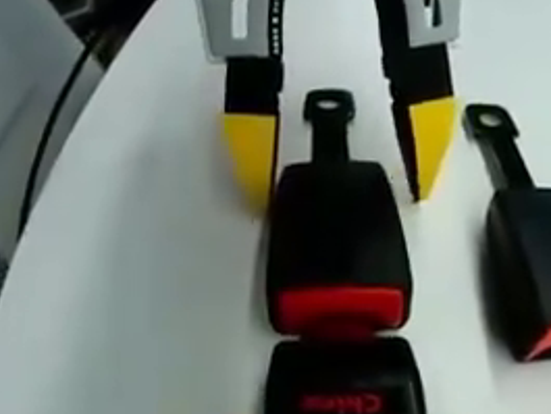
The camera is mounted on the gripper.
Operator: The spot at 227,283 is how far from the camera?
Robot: Somewhere near 7.1 inches.
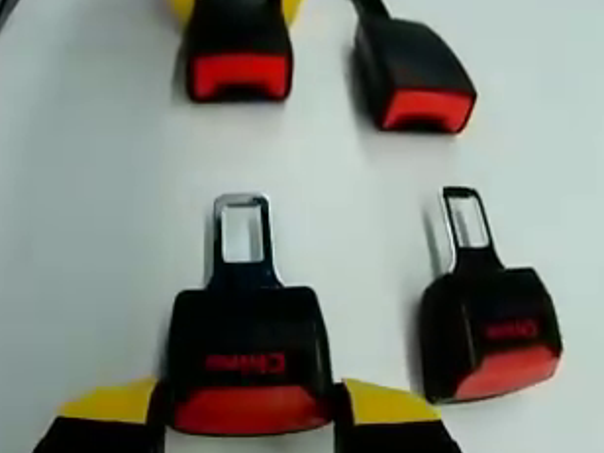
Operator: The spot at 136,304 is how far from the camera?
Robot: Somewhere near 5.6 inches.
